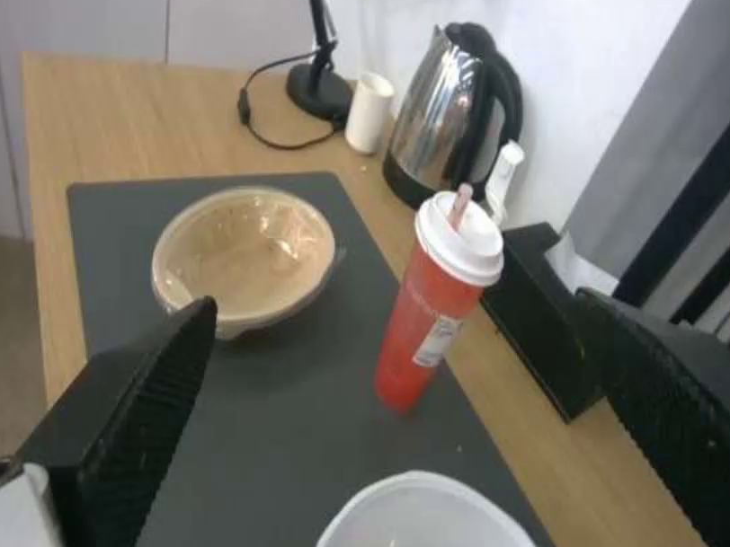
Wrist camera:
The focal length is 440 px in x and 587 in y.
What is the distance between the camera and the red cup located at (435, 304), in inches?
About 16.4 in from the camera.
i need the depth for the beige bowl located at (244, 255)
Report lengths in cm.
About 52.9 cm.
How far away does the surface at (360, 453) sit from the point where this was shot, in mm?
It's 461 mm away.
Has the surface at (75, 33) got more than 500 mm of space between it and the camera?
yep
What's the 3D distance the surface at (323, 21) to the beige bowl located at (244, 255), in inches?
~19.4 in
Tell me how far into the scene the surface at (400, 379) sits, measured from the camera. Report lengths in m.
The surface at (400, 379) sits about 0.481 m away.
